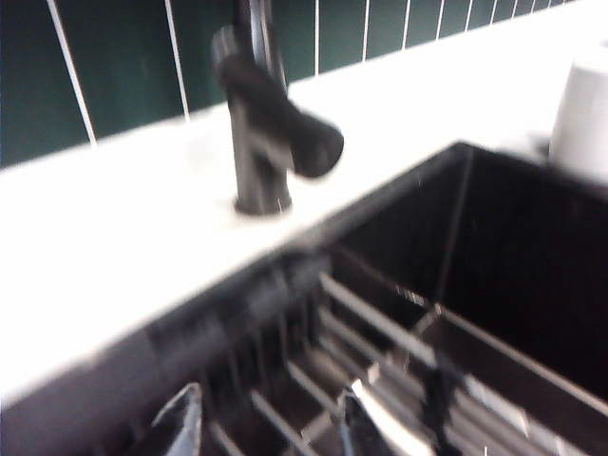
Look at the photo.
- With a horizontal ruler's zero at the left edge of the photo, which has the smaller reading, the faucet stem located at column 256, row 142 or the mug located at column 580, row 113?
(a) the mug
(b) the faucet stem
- (b) the faucet stem
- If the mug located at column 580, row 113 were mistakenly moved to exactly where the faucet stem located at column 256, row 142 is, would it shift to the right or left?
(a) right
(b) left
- (b) left
